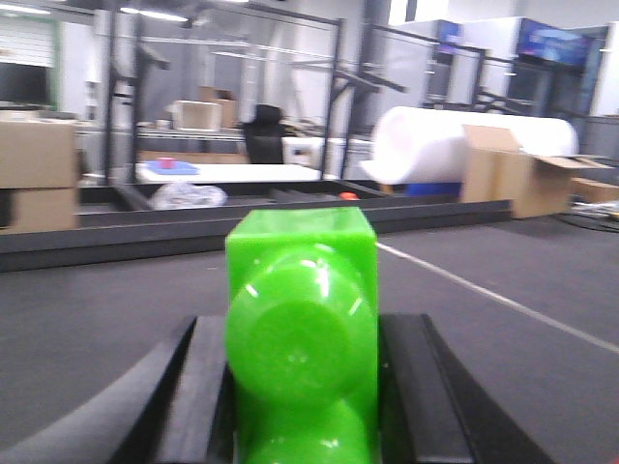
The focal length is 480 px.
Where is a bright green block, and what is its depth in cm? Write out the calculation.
Position in the image: (302, 329)
Endpoints: (225, 335), (376, 335)
Size in pixels = 376 - 225 = 151 px
Actual size ~ 3.1 cm
Depth = focal length * actual size / size in pixels = 480 * 3.1 / 151 = 9.9 cm
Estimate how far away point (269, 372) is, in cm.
9.5
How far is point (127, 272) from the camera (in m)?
1.010
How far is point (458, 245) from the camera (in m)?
1.383
